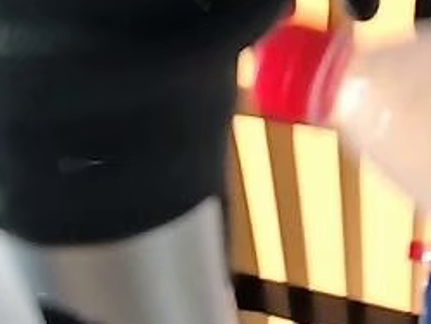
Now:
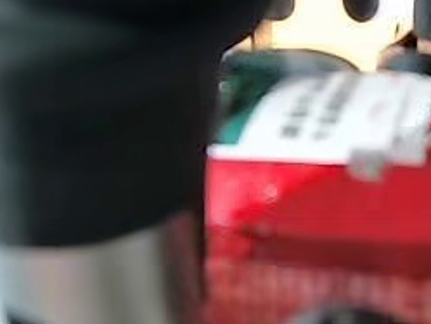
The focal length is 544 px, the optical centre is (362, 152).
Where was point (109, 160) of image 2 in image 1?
on the gripper
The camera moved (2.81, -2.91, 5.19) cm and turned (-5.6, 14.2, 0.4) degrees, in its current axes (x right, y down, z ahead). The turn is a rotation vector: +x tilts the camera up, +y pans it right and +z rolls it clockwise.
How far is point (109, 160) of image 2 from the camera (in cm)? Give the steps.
Same point in image 1: it moves with the camera, so can't triangulate
Depth by eye ≈ 6.0 cm
